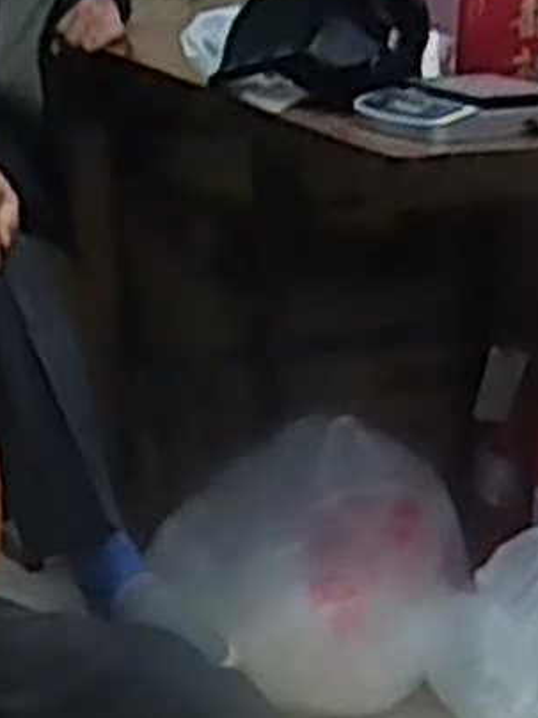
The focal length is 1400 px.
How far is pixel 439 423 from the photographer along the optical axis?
2.265 metres

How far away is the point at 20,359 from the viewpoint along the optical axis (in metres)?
1.648

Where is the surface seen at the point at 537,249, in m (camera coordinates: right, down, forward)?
(0.381, -0.155, 2.001)

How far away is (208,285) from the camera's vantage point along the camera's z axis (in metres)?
1.950

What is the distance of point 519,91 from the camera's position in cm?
148.5

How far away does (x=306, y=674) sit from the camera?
173.8 cm

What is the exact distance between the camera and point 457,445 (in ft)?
7.319

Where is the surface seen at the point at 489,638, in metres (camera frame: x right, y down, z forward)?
(0.278, 0.354, 1.743)

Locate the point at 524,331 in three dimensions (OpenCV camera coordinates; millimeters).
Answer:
(380, -41, 2079)

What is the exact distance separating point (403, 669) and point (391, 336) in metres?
0.689

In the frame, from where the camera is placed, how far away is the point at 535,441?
2081 mm

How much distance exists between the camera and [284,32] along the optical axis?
1699 mm

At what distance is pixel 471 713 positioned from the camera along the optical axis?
1.710m
